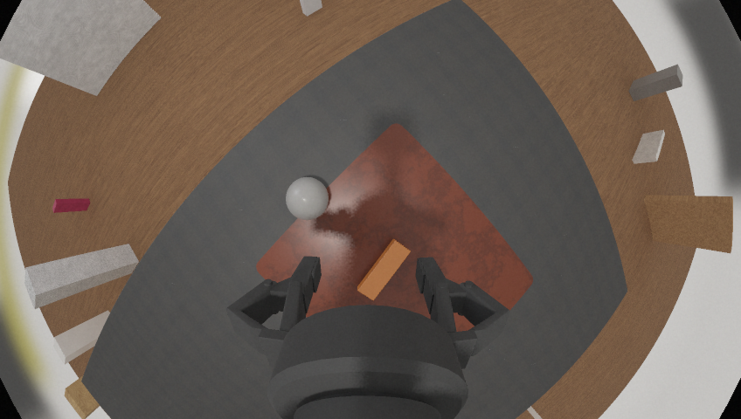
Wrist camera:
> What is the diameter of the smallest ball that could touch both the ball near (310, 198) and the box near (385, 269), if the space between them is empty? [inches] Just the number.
4.0
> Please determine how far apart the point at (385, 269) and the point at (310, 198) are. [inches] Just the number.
5.6
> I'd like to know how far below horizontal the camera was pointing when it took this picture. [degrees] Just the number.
86
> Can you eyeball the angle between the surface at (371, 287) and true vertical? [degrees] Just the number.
90
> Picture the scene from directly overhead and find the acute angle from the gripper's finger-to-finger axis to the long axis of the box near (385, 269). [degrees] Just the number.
54
